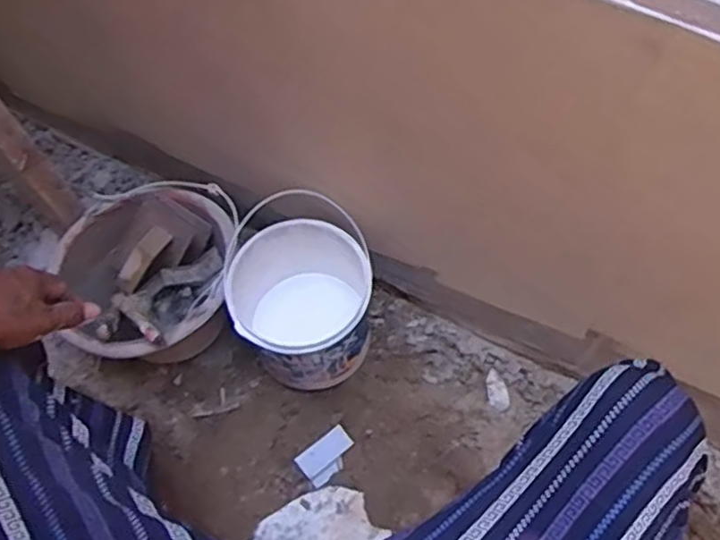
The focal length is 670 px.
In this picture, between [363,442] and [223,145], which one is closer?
[363,442]

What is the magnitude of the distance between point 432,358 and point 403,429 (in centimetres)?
11.7

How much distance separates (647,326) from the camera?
877 millimetres

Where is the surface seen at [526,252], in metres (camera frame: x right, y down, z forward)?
(0.228, -0.024, 0.906)

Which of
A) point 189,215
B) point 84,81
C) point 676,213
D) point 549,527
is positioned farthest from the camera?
point 84,81

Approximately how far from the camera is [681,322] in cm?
85.9

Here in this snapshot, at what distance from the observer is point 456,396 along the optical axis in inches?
39.87

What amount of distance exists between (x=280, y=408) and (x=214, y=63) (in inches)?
21.61

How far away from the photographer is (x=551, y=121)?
2.766ft

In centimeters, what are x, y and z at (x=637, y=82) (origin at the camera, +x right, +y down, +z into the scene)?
(33.6, -22.7, 79.7)

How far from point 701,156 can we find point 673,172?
37 millimetres

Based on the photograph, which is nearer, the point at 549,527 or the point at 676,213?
the point at 549,527

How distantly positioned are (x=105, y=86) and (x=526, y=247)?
0.690 meters

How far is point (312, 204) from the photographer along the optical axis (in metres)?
0.883

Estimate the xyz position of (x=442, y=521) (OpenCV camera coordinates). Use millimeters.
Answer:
(72, 218, 576)

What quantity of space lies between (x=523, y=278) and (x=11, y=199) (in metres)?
0.838

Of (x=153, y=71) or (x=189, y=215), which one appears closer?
(x=189, y=215)

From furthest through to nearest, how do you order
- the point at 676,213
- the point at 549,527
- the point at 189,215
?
the point at 189,215, the point at 676,213, the point at 549,527

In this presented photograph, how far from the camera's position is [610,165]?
845mm

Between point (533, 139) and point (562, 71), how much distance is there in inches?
3.55

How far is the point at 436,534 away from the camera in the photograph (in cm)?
57.1

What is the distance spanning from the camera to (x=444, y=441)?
101.0cm

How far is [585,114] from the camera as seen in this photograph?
82.7cm
